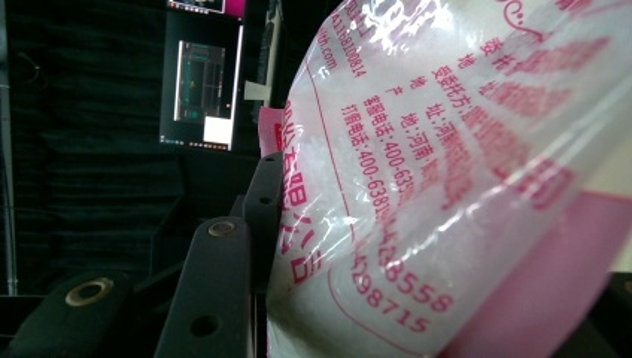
The spot at column 114, row 111 appears at a camera distance of 2.1 m.
The scene depth at the spot at column 182, row 105 is 1.8 m.
The z-distance from the camera to the spot at column 173, row 166 is 2.2 m.
The z-distance from the camera to the spot at column 122, row 33 is 2.0 m.
Relative to the camera, the spot at column 30, row 114 sits at a depth of 2.1 m.
The spot at column 173, row 166 and the spot at column 182, row 105 are 0.5 m apart.
